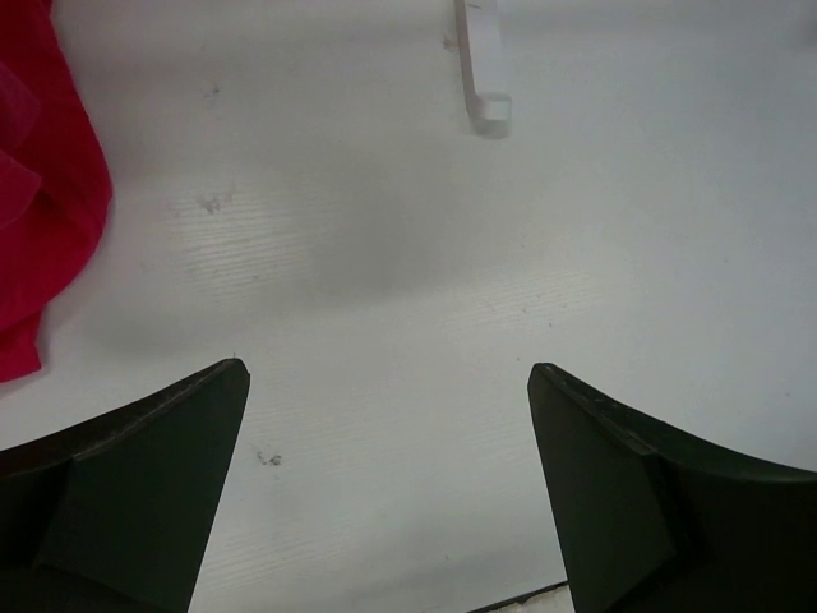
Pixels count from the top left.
Q: Determine how far the end effector tips are from the red garment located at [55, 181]. In inches, please.
A: The red garment sits 11.0 inches from the gripper's fingertips.
